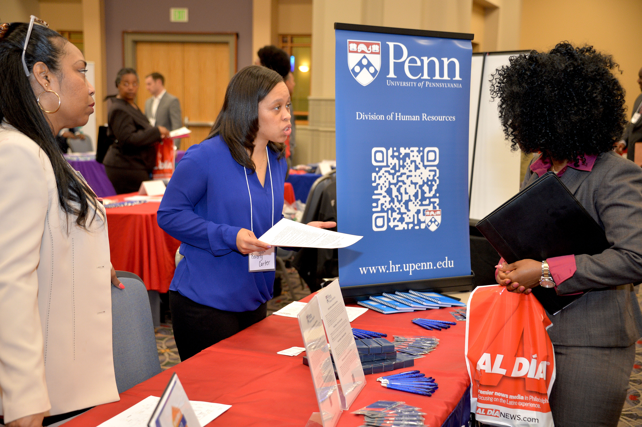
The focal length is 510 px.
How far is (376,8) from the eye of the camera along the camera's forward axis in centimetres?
712

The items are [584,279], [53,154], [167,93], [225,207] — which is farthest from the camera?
[167,93]

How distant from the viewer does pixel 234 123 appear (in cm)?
173

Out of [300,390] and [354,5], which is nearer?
[300,390]

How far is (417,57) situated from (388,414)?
1.44 meters

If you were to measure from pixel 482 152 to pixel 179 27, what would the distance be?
29.5 feet

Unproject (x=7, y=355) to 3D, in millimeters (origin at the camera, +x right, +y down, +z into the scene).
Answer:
(-577, 262, 931)

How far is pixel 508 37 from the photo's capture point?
33.8ft

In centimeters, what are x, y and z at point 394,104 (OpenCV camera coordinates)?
(29, -43, 201)

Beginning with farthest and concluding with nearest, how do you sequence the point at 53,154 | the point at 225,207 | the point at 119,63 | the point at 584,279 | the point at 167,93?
the point at 119,63 > the point at 167,93 > the point at 225,207 > the point at 584,279 > the point at 53,154

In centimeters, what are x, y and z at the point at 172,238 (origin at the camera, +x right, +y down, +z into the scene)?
(-105, 18, 357)

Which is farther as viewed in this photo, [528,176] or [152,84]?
[152,84]

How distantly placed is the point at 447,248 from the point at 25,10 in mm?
11248

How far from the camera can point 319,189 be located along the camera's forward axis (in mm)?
3393

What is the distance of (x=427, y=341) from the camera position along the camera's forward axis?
1.55 meters

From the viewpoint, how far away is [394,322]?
5.71ft

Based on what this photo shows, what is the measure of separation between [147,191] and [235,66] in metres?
6.90

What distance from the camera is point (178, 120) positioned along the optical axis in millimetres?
6309

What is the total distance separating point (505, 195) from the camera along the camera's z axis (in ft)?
9.97

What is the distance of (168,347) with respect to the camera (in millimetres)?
3389

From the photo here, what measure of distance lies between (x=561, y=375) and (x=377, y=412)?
68cm

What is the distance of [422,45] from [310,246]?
1.10 m

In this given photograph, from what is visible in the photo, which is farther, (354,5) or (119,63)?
(119,63)
